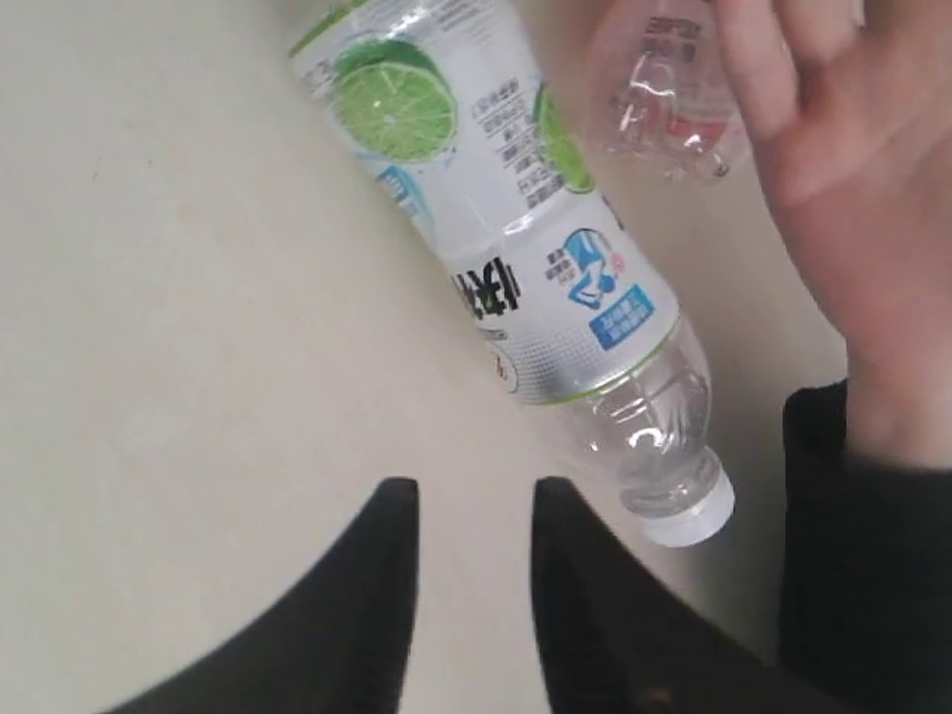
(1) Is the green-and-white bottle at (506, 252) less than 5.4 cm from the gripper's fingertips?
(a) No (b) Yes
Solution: (a)
